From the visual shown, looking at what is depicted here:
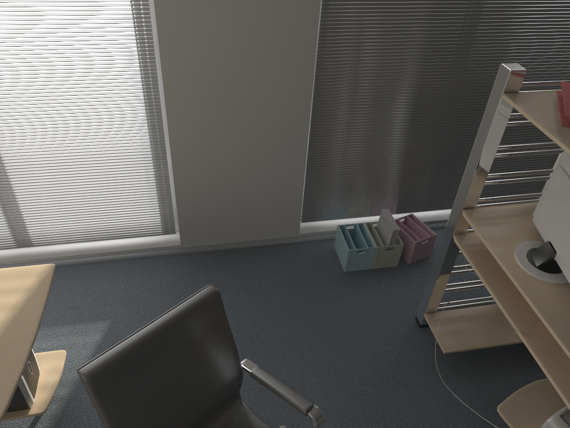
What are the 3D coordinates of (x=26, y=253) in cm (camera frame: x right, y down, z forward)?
(-163, 25, 311)

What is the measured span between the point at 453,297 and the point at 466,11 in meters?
1.67

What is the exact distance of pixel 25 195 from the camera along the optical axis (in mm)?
2864

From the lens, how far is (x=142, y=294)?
296 cm

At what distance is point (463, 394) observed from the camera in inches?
101

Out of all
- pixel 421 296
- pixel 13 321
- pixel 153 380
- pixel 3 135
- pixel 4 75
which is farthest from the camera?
pixel 421 296

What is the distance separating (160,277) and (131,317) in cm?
33

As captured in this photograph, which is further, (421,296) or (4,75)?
(421,296)

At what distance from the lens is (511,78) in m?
1.91

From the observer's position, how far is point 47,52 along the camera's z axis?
2.39m

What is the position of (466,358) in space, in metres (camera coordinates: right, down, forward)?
(1.01, 0.80, 2.73)

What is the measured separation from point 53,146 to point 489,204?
229cm

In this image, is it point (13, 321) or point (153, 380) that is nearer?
point (153, 380)

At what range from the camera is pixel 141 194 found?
119 inches

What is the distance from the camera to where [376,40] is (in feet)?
8.82

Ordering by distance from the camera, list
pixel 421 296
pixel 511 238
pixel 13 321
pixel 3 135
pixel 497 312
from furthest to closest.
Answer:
pixel 421 296
pixel 497 312
pixel 3 135
pixel 511 238
pixel 13 321

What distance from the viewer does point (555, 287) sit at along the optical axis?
194 centimetres

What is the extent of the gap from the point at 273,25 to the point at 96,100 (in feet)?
3.28

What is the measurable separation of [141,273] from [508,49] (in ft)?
8.49

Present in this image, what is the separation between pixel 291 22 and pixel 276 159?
81 cm

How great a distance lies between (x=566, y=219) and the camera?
192 cm

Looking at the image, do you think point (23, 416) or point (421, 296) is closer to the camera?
point (23, 416)

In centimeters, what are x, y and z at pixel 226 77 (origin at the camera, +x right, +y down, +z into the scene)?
(-31, -71, 258)
